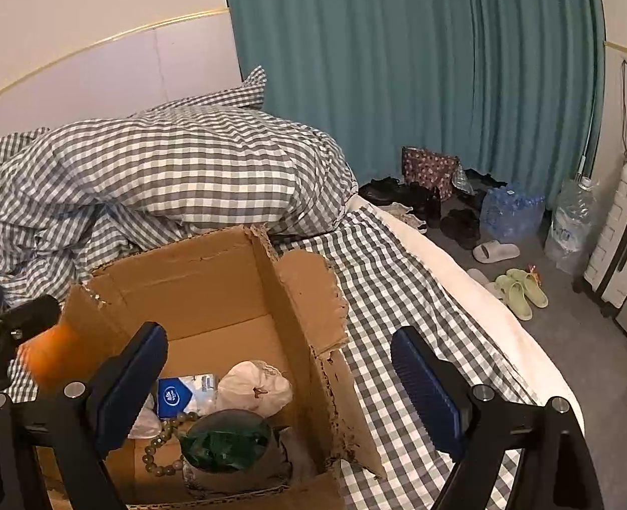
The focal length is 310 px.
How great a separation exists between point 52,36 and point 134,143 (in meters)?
1.19

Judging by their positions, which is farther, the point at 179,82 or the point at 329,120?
the point at 329,120

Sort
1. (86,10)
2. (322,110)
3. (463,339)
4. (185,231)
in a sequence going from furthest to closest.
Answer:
(322,110), (86,10), (185,231), (463,339)

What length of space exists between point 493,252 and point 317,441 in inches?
56.53

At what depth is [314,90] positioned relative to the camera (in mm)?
1379

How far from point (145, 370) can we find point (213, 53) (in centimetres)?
136.4

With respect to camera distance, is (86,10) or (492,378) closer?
(492,378)

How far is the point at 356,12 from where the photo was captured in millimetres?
1219

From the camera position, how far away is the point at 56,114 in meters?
0.89

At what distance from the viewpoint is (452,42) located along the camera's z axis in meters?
1.46

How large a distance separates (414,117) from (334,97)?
0.58 meters

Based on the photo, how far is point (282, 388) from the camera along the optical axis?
31.5 cm

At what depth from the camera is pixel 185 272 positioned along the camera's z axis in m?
0.36

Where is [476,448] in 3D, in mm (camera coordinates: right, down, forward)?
(42, 48, 58)

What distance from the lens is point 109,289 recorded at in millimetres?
329

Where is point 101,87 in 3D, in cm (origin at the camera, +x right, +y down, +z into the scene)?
(-87.5, -70.4, 93.6)

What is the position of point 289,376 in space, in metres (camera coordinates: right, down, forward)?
(-0.026, 0.144, 0.347)

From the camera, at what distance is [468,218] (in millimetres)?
1579

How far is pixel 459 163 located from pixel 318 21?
49.27 inches

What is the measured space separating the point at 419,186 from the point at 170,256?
1638 millimetres

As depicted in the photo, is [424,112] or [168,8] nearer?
[168,8]

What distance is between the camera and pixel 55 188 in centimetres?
37.3

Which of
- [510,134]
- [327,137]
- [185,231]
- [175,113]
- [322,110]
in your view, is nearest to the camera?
[185,231]
